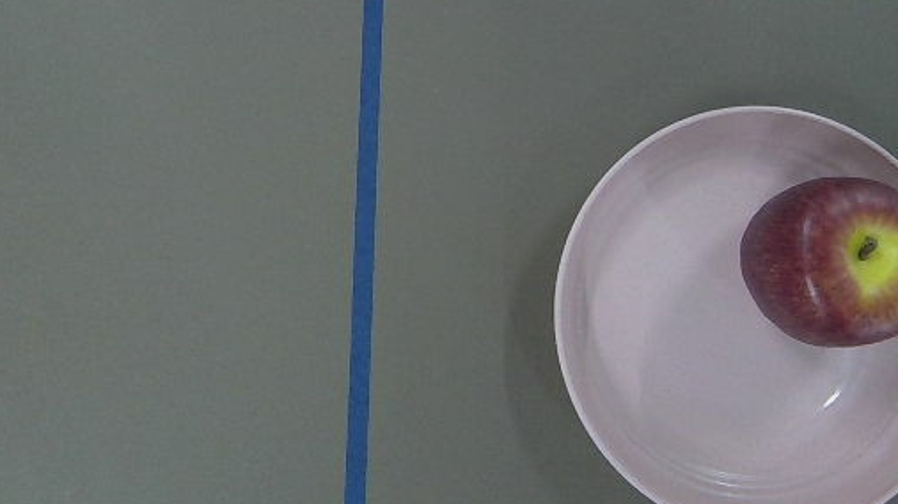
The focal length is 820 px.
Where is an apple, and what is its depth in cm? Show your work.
Location: (840, 265)
Edges: (840, 178), (840, 345)
Span in pixels = 345 - 178 = 167 px
Physical span ≈ 7.2 cm
Distance = focal length × physical span / span in pixels = 820 × 7.2 / 167 = 35.4 cm
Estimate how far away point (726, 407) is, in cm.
40.6
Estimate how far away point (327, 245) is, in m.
0.414
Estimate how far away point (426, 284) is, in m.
0.413
